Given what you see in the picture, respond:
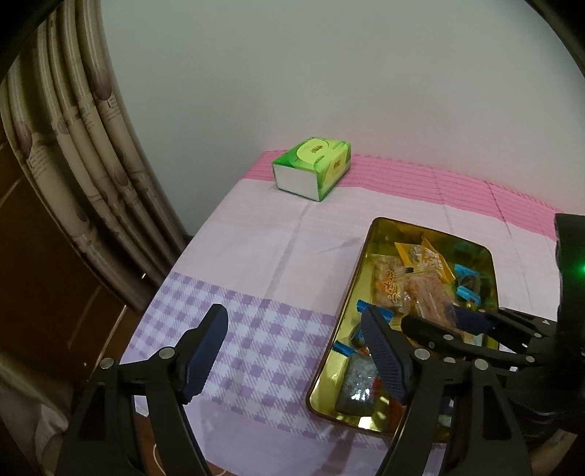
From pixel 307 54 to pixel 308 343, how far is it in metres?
0.504

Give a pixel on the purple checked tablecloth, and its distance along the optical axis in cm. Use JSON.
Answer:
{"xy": [256, 329], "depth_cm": 24.2}

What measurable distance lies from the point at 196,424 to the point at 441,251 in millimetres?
365

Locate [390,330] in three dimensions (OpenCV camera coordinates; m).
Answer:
(0.043, 0.036, 0.088)

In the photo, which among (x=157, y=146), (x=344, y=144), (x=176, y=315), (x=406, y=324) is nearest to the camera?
(x=406, y=324)

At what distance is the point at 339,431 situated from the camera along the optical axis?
0.158 metres

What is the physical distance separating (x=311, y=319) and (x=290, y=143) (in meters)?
0.436

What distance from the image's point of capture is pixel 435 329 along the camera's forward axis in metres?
0.124

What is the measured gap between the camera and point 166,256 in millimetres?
898

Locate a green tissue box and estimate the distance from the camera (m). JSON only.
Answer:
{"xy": [312, 166], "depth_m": 0.343}

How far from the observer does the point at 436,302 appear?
6.70 inches

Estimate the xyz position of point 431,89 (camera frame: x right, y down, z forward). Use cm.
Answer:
(27.5, -31.4, 30.0)

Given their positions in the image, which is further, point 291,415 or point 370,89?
point 370,89

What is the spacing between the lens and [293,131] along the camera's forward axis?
0.489 metres

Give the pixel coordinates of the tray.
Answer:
[342,322]

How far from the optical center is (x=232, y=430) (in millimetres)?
166

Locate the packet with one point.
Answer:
(421, 292)

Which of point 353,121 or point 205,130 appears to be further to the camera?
point 205,130

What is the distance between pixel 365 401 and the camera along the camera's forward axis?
15.4cm

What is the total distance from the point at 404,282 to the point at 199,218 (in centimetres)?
85.1

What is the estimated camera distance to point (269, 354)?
0.725 feet
